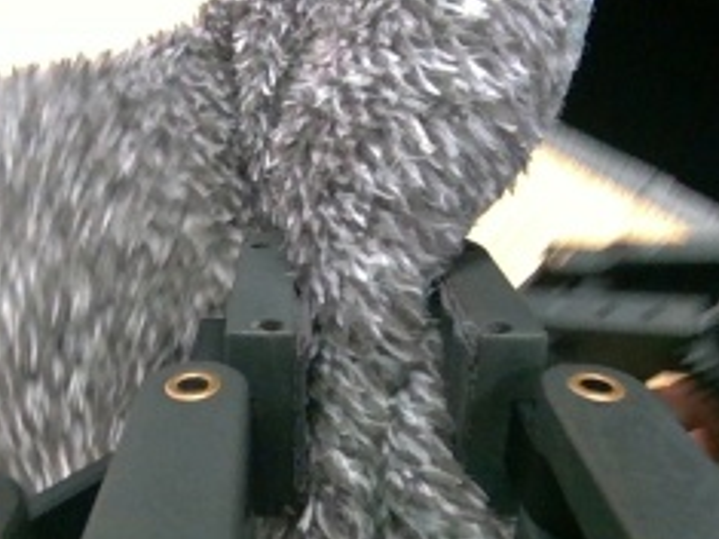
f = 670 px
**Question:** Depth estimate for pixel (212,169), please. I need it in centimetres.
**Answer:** 11.5 cm

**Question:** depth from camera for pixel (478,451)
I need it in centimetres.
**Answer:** 8.5 cm

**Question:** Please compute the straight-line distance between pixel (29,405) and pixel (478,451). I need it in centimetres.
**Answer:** 7.2 cm

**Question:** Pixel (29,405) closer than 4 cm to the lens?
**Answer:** Nope

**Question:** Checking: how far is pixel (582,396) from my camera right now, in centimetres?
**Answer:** 7.5 cm

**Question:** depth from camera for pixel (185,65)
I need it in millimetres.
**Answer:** 124 mm

